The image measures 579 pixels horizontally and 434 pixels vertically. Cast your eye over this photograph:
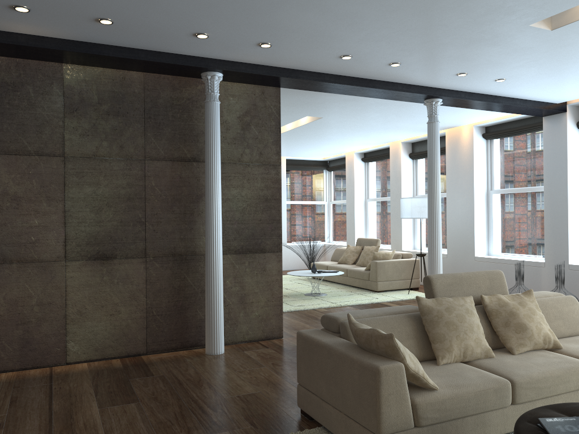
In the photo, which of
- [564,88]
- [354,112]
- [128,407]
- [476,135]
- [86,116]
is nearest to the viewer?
[128,407]

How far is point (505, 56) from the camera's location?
5.05m

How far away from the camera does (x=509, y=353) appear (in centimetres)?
362

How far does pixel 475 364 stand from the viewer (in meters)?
3.41

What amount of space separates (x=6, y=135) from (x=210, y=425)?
127 inches

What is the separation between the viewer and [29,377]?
444 cm

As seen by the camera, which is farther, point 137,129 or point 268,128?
point 268,128

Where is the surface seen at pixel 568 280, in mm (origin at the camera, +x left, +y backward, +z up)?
(-4059, -7294, -917)

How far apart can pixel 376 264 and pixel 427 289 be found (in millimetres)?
5357

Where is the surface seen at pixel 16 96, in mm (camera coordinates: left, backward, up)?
(2530, -4649, 1119)

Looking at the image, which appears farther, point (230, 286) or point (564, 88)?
point (564, 88)

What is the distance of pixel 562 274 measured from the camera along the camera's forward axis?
7388 mm

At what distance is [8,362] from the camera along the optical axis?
461cm

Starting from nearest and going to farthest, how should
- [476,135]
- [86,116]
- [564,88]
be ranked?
[86,116] → [564,88] → [476,135]

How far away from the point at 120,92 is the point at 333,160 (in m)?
9.31

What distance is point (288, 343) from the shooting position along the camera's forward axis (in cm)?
557

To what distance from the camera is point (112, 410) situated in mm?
3656

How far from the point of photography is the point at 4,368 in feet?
15.1

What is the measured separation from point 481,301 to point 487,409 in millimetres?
1098

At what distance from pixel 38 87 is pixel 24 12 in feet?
3.35

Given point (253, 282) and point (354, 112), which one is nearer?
point (253, 282)

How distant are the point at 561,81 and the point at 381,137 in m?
4.25

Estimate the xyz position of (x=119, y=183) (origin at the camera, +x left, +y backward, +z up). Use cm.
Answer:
(171, -503, 34)
